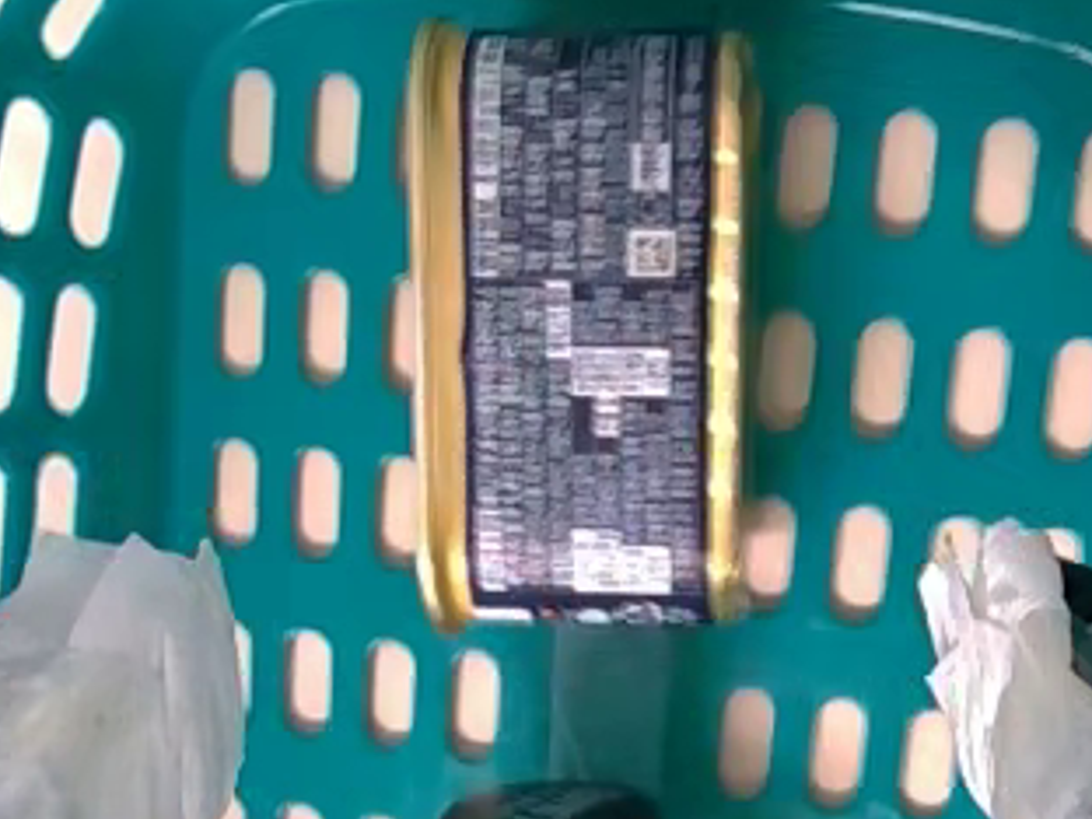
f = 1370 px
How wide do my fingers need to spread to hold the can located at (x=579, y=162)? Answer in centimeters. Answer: 5.0 centimeters
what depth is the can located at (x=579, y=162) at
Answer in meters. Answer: 0.204 meters
